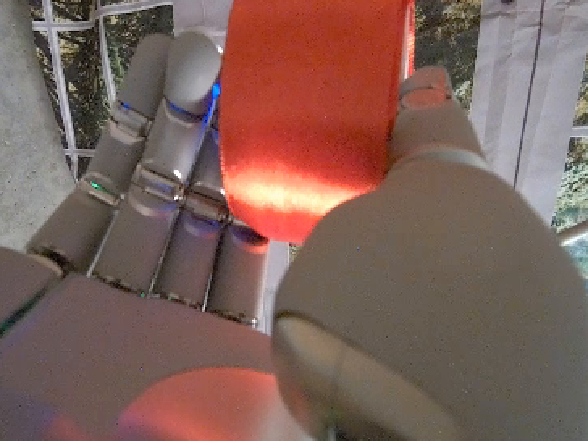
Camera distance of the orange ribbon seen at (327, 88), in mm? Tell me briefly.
86 millimetres or so.
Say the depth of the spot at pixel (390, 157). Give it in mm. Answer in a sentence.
I'd say 86 millimetres.
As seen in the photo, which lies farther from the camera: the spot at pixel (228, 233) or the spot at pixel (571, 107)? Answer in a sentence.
It's the spot at pixel (571, 107).
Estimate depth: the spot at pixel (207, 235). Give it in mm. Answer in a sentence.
I'd estimate 112 millimetres.
